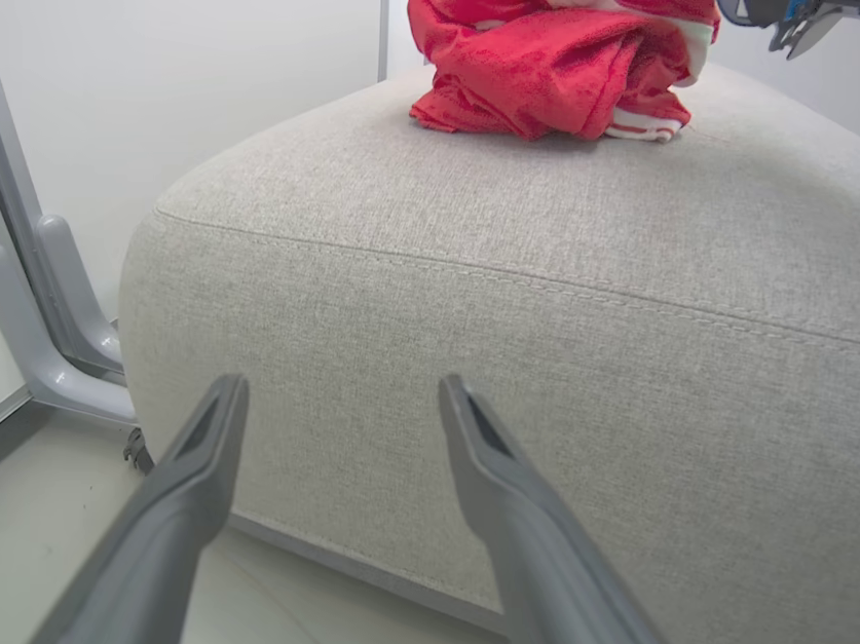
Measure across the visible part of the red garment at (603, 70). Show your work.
True span ≈ 15.5 cm
Edge pixels: (437, 70), (699, 70)
Apparent span = 699 − 437 = 262 px
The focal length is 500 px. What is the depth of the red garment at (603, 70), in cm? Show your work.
Depth = focal length × true span / apparent span = 500 × 15.5 / 262 = 29.6 cm
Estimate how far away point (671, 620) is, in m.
0.257
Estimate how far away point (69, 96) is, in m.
0.533
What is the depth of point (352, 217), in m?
0.267
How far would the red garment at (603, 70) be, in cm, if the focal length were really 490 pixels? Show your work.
Depth = focal length × true span / apparent span = 490 × 15.5 / 262 = 29.0 cm
